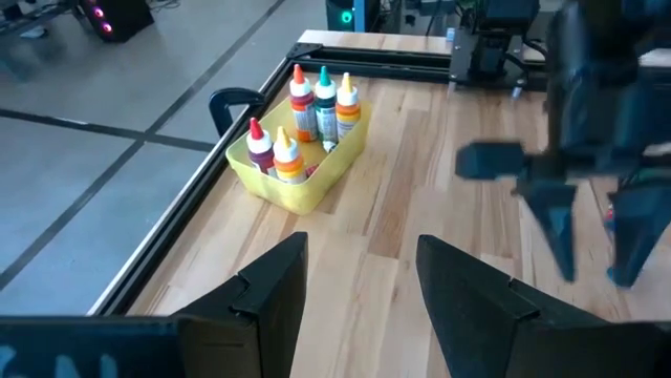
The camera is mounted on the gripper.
Given the gripper's current pointing direction, how far ahead of the fingertips is the yellow tray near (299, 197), in millimeters? about 290 mm
Left or right of the claw is the yellow tray? left
